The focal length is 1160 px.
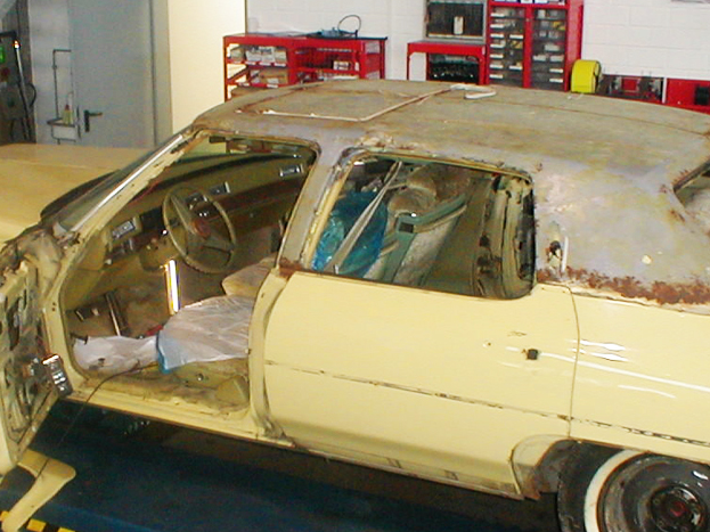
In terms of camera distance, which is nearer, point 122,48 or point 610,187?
point 610,187

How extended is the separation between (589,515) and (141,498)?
5.39 feet

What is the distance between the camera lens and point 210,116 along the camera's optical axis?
13.9ft

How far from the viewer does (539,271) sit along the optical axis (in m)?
3.60

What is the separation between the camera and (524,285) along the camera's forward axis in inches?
157

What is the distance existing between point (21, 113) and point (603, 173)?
775 centimetres

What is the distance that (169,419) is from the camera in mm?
4191

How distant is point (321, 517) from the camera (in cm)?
416

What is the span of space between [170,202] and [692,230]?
229 cm

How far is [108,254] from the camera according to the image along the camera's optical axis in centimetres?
473

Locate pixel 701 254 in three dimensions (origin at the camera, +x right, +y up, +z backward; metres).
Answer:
(1.03, 0.03, -3.51)

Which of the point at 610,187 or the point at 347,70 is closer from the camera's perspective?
the point at 610,187

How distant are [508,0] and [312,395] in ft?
16.6

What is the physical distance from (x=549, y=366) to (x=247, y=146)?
7.90 ft

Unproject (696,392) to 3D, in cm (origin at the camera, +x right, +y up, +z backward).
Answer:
(98, -36, -338)

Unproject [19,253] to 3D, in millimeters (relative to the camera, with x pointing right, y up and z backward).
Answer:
(-1240, 46, -4225)

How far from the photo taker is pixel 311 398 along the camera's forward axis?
12.7ft

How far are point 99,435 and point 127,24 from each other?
594 cm

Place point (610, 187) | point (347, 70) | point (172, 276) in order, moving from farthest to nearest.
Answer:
1. point (347, 70)
2. point (172, 276)
3. point (610, 187)

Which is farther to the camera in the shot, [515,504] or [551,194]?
[515,504]

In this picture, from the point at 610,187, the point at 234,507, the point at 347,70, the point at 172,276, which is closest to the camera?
the point at 610,187

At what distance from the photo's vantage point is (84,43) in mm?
10100

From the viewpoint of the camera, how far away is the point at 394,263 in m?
4.13
